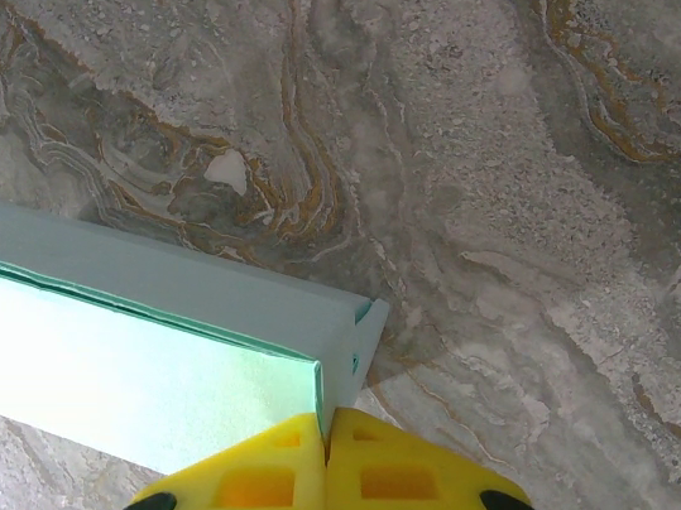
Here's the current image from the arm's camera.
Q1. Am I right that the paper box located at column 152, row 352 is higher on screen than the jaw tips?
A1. yes

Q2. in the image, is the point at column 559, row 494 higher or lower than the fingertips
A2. lower

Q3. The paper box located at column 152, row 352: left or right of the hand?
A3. left

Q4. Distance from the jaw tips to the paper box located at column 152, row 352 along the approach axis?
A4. 1.6cm

